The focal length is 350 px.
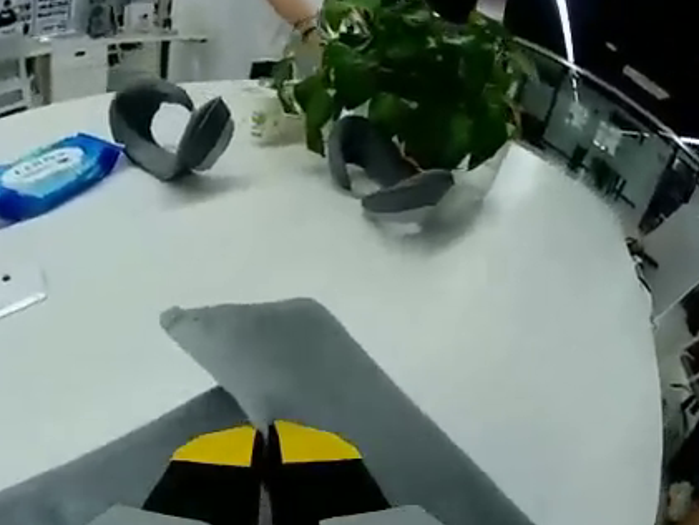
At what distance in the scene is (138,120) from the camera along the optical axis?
1.213ft

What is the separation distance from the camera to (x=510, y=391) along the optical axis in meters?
0.259

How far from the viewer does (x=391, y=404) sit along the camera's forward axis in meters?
0.213

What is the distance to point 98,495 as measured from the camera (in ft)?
0.369

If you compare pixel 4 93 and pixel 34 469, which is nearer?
pixel 34 469

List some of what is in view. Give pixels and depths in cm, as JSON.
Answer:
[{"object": "white table", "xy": [10, 361], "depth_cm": 14.0}]

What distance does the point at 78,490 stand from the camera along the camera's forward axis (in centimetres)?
10.8

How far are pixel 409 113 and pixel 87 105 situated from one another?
0.621m

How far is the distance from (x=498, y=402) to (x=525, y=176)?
82.2 cm

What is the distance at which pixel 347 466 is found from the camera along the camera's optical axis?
0.078 meters

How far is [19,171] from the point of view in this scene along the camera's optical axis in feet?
0.815

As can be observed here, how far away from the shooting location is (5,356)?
14.0cm

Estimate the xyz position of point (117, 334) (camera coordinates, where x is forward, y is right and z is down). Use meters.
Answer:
(0.192, -0.151, 0.049)

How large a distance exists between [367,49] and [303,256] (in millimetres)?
289

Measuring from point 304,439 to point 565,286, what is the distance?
1.570ft

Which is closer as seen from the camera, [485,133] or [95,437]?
[95,437]

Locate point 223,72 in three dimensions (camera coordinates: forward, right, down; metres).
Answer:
(2.371, -0.934, -1.524)
